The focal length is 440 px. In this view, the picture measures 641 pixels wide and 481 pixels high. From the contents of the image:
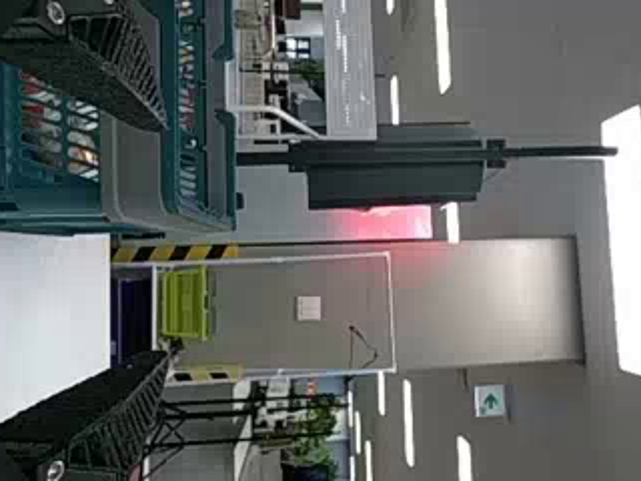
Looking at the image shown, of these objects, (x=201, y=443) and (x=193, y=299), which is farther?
(x=201, y=443)

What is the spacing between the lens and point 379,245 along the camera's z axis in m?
2.391

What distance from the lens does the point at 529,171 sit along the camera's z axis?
9.604ft

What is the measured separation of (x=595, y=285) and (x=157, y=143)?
2523 mm

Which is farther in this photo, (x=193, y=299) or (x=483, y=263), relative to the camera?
(x=483, y=263)

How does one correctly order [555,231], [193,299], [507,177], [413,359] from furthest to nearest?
1. [507,177]
2. [555,231]
3. [413,359]
4. [193,299]

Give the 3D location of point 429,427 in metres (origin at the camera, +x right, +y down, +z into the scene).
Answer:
(1.235, 2.112, 4.840)

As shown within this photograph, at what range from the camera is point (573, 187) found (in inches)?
96.40

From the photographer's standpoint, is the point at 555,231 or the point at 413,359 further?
the point at 555,231

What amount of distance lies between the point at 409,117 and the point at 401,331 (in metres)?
4.352

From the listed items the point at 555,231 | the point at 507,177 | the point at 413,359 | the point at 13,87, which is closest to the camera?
the point at 13,87

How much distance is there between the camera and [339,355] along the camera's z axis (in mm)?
2330

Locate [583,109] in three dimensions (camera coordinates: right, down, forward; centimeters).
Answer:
(148.1, -73.8, 235.5)

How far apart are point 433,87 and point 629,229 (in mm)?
3502

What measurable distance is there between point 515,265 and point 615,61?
1156 millimetres

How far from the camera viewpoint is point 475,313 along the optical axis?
7.754 feet

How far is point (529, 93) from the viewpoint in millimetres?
2938

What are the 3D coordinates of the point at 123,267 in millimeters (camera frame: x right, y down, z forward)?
(-913, 125, 2061)

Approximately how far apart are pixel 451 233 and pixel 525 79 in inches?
64.43

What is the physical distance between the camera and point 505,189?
10.737 feet

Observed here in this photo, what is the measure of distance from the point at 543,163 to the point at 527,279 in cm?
87.0

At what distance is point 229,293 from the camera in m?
2.353

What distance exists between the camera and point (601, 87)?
220.6cm
